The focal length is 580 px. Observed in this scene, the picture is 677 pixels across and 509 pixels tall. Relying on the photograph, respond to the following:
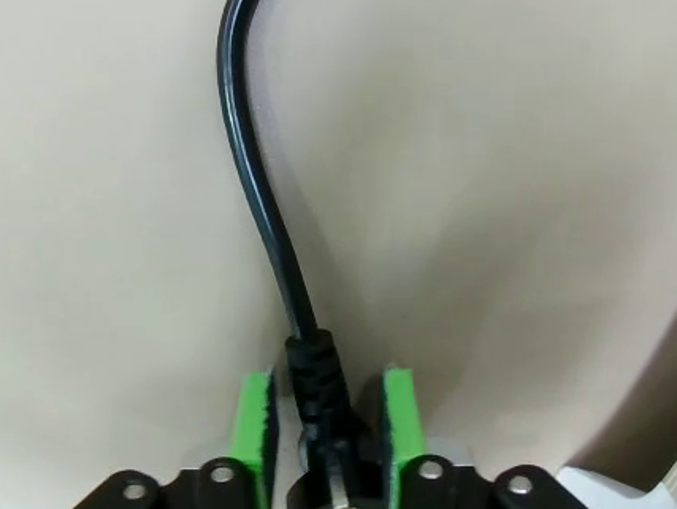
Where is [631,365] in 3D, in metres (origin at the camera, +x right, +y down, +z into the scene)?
(0.087, 0.033, 0.153)

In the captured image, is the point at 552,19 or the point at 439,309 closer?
the point at 552,19

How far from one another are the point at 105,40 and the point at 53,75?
1.6 cm

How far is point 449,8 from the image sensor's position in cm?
12.1

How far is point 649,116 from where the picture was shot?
5.07 inches

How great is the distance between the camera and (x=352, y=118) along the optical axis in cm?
12.9

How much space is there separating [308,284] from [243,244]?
0.74 inches

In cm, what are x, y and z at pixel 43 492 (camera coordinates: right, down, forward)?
(-10.0, 8.1, 16.6)

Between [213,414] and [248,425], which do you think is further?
[213,414]

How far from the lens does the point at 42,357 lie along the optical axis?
0.489 ft

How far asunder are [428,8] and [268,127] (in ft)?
0.151

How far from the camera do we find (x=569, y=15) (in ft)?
0.397

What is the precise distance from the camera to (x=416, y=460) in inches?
4.20

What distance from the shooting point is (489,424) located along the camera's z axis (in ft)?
0.517

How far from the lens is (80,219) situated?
0.136m

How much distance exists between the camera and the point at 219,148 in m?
0.131

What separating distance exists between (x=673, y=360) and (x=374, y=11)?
0.131 m

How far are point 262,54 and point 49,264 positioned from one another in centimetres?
7.8

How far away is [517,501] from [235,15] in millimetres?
113

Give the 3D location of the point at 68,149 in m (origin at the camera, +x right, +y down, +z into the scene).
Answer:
(-0.067, -0.026, 0.130)
